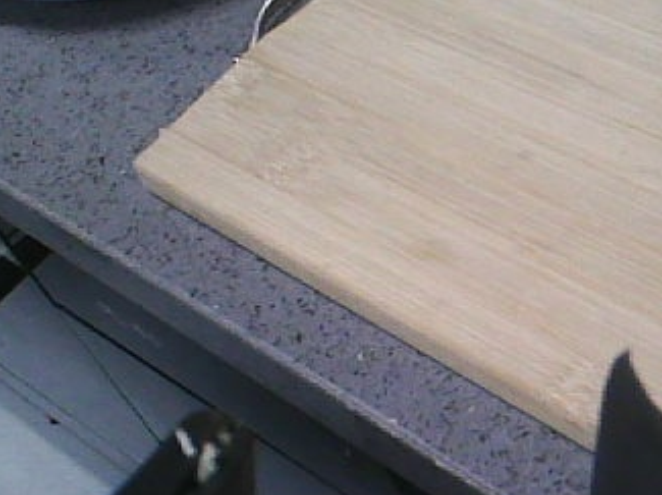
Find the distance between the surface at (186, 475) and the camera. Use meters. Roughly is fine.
It's about 0.10 metres away.

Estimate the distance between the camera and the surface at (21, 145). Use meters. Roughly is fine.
0.42 metres.

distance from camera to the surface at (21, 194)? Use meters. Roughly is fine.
0.40 metres.

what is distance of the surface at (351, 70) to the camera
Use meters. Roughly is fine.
Approximately 0.39 metres.

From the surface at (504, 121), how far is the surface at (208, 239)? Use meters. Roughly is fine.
Somewhere around 0.12 metres.

